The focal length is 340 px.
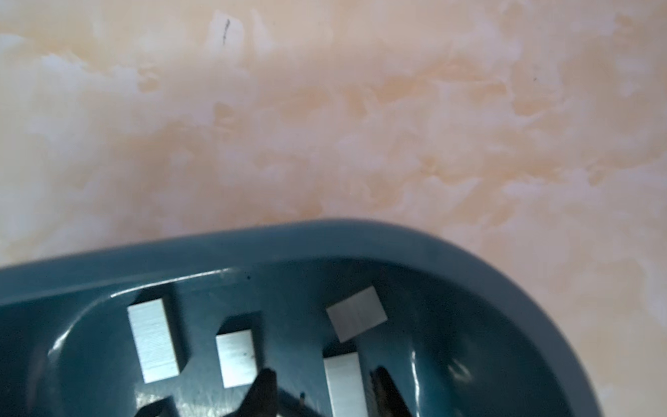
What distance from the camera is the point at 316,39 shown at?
0.12m

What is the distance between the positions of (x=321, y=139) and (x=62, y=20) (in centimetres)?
9.7

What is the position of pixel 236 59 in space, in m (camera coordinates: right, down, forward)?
(-0.034, -0.049, 0.116)

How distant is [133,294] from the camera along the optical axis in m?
0.11

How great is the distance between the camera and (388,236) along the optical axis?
5.8cm

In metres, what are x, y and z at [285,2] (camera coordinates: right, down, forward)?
(-0.017, -0.068, 0.116)

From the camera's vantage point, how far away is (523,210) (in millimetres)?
129

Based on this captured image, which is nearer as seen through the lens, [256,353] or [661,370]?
[256,353]

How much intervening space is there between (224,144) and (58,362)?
89 mm

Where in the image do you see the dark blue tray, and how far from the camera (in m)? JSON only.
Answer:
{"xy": [207, 247], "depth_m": 0.055}

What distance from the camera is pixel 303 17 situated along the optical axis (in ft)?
0.38

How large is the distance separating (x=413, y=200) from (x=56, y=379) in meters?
0.14

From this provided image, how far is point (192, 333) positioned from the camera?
0.382 ft

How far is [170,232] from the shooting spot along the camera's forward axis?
11.9 centimetres

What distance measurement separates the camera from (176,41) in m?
0.11

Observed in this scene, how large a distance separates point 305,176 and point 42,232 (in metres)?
0.10
